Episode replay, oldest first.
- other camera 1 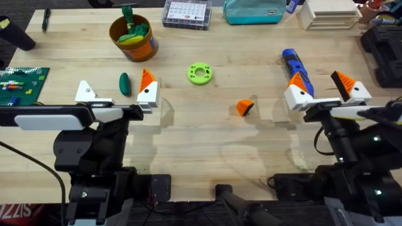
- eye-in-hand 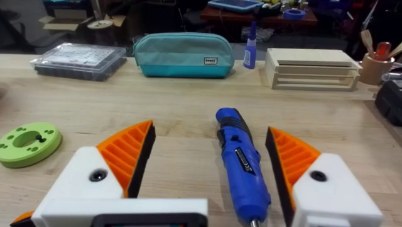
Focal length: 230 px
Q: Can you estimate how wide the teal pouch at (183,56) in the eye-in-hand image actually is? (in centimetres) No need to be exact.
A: approx. 10 cm
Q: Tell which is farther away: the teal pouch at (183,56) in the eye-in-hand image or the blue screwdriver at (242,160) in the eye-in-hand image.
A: the teal pouch
